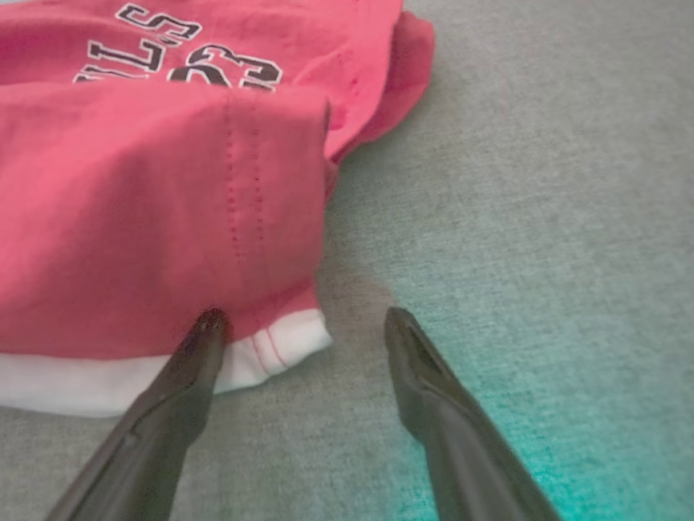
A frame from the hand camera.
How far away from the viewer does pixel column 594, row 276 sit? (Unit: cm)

10.4 cm

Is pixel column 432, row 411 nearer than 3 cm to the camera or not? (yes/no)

no

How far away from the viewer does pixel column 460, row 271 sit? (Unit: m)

0.107 m

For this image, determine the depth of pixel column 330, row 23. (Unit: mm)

141 mm

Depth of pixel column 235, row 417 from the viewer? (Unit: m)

0.087 m

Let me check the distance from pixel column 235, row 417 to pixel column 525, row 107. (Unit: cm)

13.7 cm

